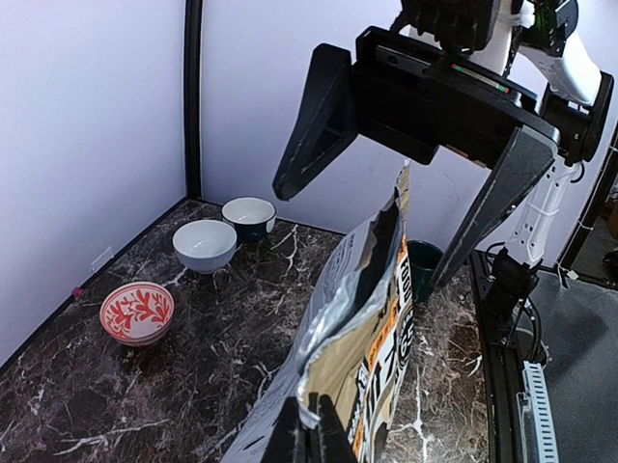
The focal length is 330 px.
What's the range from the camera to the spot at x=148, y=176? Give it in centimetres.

69.5cm

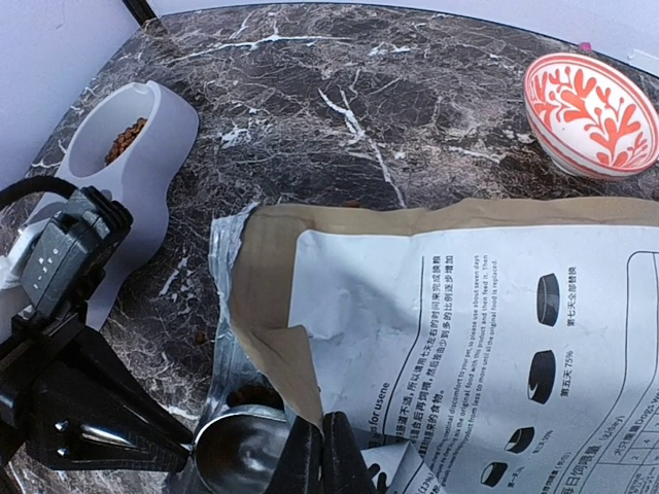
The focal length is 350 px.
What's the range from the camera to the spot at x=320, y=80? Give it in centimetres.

32.4cm

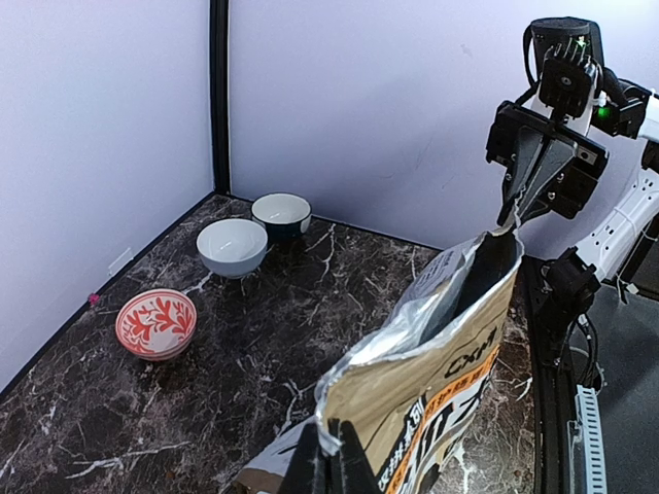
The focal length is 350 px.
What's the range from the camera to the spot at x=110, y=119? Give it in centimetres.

48.5cm

